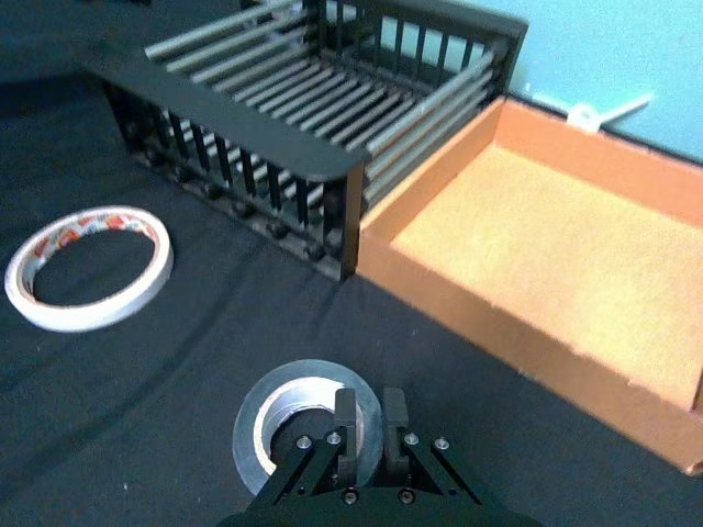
### Camera-wise, the silver tape located at x=289, y=426 or the spot at pixel x=676, y=304, which is closer?
the silver tape located at x=289, y=426

### Tell me how far into the scene the spot at pixel x=380, y=240 sits, measured from the camera. Round it.
10 in

### Checking: how far is the spot at pixel x=500, y=156 from my camera right now? Round it.
14 in

